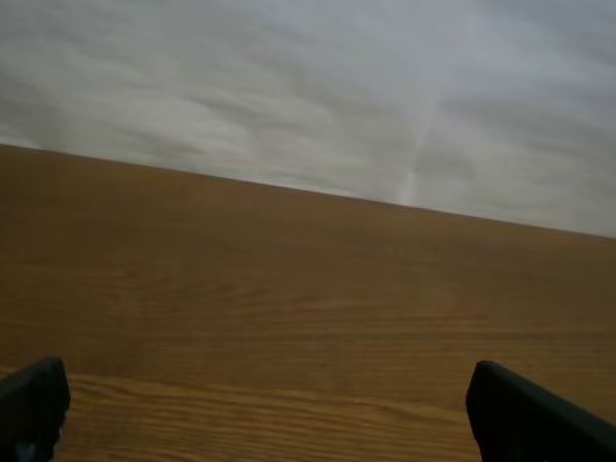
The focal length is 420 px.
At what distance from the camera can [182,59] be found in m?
0.548

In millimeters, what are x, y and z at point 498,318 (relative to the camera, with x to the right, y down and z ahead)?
(202, 94, 466)

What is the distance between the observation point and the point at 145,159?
1.992 feet

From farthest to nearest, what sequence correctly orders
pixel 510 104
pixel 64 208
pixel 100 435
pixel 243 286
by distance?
pixel 510 104
pixel 64 208
pixel 243 286
pixel 100 435

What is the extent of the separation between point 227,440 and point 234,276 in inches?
7.14

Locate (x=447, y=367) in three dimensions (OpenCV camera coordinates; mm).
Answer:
(122, 121, 381)

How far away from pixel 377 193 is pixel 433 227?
10.0 centimetres

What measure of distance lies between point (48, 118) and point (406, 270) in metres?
0.537

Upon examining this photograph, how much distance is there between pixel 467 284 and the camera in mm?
517

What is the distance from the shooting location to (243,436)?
27.1 centimetres

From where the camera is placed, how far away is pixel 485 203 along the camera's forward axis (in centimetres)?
70.1

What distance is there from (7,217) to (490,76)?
64.0 centimetres

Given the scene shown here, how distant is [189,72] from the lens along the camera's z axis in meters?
0.557

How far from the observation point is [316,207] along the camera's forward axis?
0.610 meters

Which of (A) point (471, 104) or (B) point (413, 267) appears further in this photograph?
(A) point (471, 104)

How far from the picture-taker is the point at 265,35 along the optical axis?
0.546 m

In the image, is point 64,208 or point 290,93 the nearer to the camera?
point 64,208
